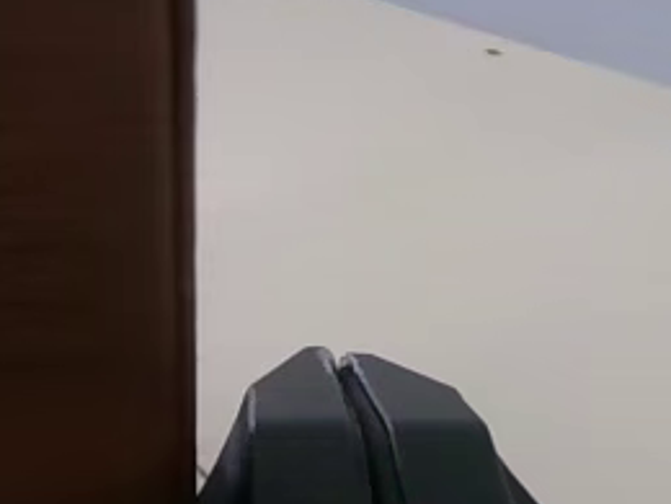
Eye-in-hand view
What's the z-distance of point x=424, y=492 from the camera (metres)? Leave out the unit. 0.067
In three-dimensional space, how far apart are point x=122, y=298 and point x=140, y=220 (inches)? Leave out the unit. 0.2
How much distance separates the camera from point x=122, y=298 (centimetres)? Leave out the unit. 6.7
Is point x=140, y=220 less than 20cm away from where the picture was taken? yes
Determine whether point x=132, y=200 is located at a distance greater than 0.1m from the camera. no
